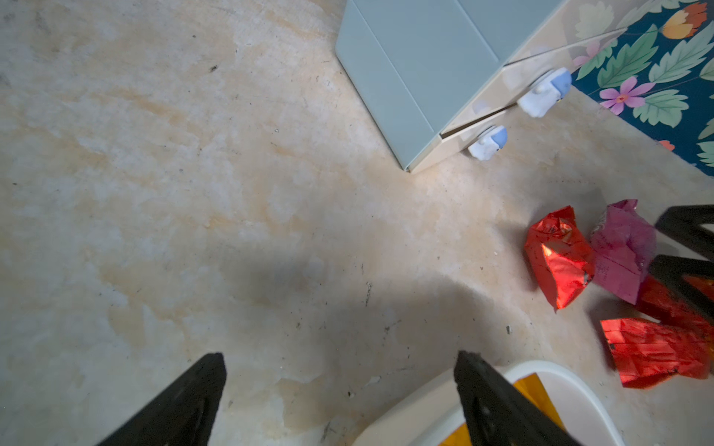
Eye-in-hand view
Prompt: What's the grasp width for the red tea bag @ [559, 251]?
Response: 0.052 m

